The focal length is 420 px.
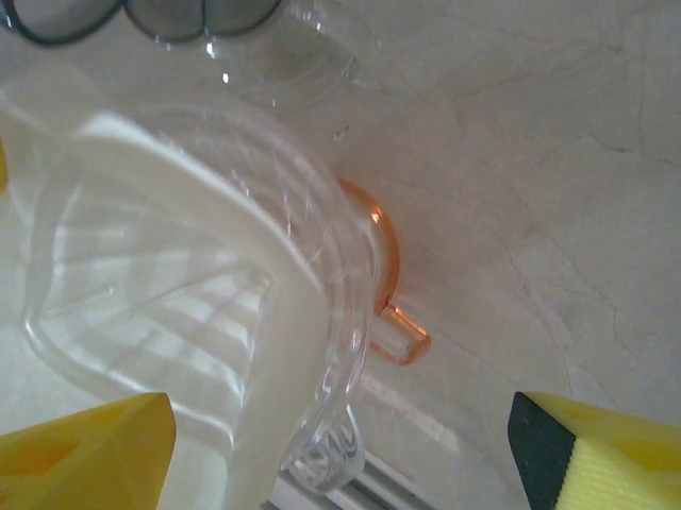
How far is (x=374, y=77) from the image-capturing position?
0.254m

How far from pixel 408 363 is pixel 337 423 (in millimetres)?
62

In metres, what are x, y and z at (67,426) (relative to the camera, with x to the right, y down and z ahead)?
(-0.048, 0.030, 0.074)

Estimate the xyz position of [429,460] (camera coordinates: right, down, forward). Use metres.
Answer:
(0.060, 0.131, 0.266)

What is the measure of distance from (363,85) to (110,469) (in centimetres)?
24.0

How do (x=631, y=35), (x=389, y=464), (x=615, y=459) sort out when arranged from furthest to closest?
(x=389, y=464)
(x=631, y=35)
(x=615, y=459)

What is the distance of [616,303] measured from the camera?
0.776 feet

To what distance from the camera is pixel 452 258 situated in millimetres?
253

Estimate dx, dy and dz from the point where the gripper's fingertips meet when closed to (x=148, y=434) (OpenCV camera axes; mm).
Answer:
(-39, 0, -10)

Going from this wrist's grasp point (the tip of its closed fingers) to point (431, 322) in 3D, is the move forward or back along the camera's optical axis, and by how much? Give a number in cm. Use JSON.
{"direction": "forward", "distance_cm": 16.6}

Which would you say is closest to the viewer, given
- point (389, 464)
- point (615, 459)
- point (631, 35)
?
point (615, 459)

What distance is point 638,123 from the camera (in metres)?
0.227

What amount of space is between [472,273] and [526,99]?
4.13 inches

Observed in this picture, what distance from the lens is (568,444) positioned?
0.071 metres

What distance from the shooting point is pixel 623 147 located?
23.0 centimetres

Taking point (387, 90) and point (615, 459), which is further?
point (387, 90)

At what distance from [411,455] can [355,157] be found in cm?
19.3

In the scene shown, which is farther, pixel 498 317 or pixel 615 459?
pixel 498 317

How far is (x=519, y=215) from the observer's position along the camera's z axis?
0.799 feet

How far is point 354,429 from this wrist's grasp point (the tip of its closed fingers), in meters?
0.197

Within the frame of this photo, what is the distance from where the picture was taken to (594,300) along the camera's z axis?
23.9cm

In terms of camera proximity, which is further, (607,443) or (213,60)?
(213,60)

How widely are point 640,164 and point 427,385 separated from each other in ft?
0.576

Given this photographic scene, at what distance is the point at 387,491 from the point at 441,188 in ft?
0.651

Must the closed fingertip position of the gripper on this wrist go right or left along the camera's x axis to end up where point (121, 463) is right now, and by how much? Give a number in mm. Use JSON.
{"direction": "left", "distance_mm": 39}

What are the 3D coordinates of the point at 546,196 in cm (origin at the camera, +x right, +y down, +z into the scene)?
(12.2, -3.5, 24.0)

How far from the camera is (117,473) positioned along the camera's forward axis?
0.072 metres
